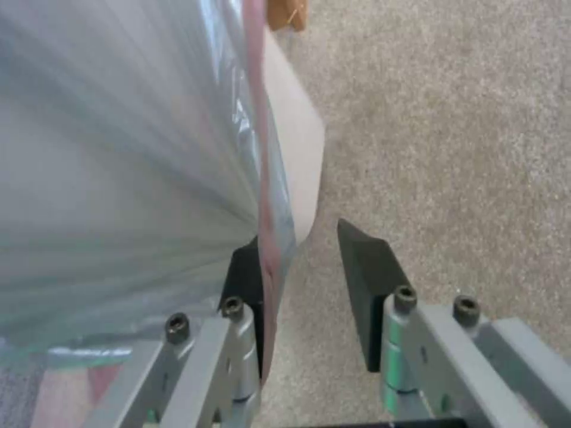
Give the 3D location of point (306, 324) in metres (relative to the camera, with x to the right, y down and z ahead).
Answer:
(0.022, 0.092, 0.320)

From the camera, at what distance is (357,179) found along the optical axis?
1.111 ft

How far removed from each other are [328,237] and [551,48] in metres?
0.272

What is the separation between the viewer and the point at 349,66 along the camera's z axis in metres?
0.389

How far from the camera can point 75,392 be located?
420 millimetres

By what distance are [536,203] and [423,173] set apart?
0.098 meters

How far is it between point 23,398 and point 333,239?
510 millimetres

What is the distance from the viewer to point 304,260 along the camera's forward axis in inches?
13.39

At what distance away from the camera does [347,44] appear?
40.2cm

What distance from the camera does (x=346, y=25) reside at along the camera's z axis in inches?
16.26

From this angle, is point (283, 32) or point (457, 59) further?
point (283, 32)

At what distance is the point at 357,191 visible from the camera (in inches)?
13.15

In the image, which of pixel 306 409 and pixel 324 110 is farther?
pixel 324 110

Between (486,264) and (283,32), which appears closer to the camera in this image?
(486,264)

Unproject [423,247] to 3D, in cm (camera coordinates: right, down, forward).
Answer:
(13.9, 2.6, 29.1)

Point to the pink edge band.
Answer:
(264,179)

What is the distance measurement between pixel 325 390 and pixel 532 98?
0.999 feet

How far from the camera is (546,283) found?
0.802 ft
